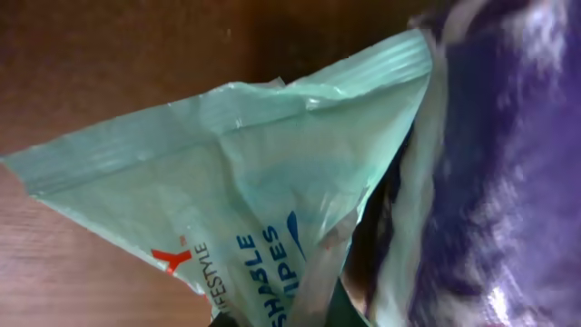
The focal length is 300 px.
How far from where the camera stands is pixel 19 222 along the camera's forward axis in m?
0.111

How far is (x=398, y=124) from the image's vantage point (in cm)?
13.6

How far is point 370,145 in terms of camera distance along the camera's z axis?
136 millimetres

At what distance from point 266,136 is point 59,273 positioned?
0.103 m

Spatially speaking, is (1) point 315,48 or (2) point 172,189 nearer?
(1) point 315,48

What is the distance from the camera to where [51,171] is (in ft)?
0.385

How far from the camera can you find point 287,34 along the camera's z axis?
9.7cm

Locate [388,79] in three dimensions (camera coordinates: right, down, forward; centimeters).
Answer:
(4.3, -3.8, 13.1)

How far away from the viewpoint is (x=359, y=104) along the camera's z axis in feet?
0.438

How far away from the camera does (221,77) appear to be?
3.93 inches

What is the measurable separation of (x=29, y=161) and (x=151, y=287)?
0.232 feet

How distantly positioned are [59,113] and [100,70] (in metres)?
0.021

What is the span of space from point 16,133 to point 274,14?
9.6cm

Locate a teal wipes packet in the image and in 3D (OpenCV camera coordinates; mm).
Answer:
(272, 182), at (-8, 7, 121)

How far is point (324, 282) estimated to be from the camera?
0.244 feet

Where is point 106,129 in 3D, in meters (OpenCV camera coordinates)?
(-0.076, -0.014, 0.120)

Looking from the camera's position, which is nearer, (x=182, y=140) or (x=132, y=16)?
(x=132, y=16)
